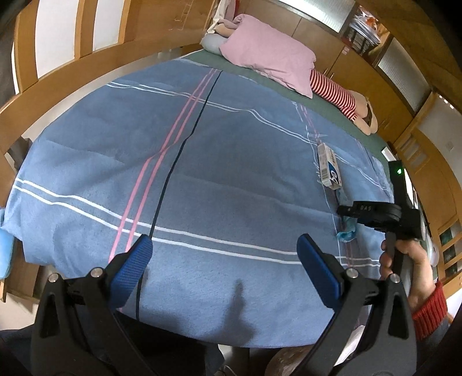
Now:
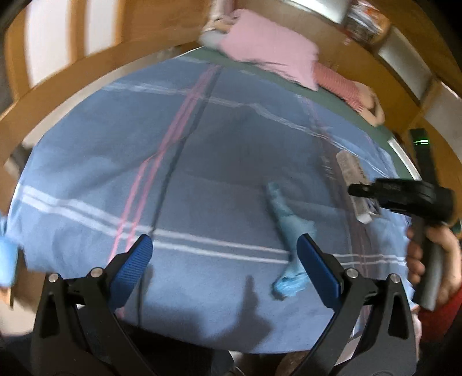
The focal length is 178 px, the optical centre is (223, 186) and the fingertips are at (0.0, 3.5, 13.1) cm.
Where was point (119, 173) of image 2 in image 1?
[121, 171]
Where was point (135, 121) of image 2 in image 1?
[137, 120]
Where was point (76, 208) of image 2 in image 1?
[78, 204]
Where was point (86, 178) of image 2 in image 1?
[88, 174]
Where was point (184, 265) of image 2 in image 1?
[183, 260]
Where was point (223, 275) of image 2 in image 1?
[219, 270]
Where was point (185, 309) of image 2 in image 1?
[182, 302]
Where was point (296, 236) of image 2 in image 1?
[288, 236]
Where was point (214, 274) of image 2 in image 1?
[210, 270]
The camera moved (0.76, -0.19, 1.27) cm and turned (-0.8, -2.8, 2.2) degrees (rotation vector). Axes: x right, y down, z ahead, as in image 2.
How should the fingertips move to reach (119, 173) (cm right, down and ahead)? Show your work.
Same point in image 1: (121, 171)
Lens distortion: large, but it has little effect on this depth
Without the rotation = (121, 171) rotated by (0.8, 2.8, -2.2) degrees = (132, 173)
Disparity in x = 132 - 119 = 13 px
Pixels from centre = 132 - 223 = -91 px
Depth = (focal length * move right - pixels from centre * move ahead) / disparity = (178 * 0.76 - (-91) * 1.27) / 13 = (135.28 - (-115.57)) / 13 = 250.85 / 13 = 19.3 cm
Right of the camera ~ -12.9 cm
Down from the camera ~ -1.5 cm
Offset = (right, down, depth) - fingertips = (-12.9, -1.5, 19.3) - (0.0, 3.5, 13.1) = (-12.9, -5.0, 6.2) cm
Is that point where the fingertips would close? no
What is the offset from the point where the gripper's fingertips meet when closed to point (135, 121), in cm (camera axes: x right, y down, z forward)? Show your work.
Same point in image 1: (137, 120)
Lens distortion: too large to triangulate
Depth ~ 25.7 cm
Right of the camera ~ -14.8 cm
Down from the camera ~ -10.7 cm
Offset = (right, down, depth) - fingertips = (-14.8, -10.7, 25.7) - (0.0, 3.5, 13.1) = (-14.8, -14.2, 12.6) cm
Is that point where the fingertips would close? no
